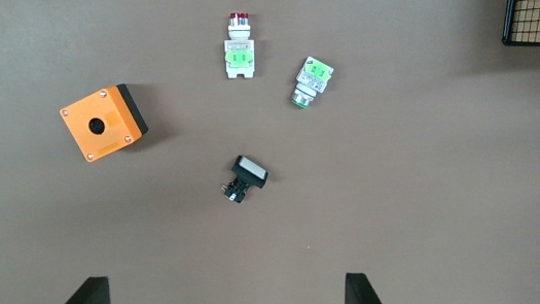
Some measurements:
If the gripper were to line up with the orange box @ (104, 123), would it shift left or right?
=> Left.
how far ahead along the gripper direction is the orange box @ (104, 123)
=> About 34.7 cm.
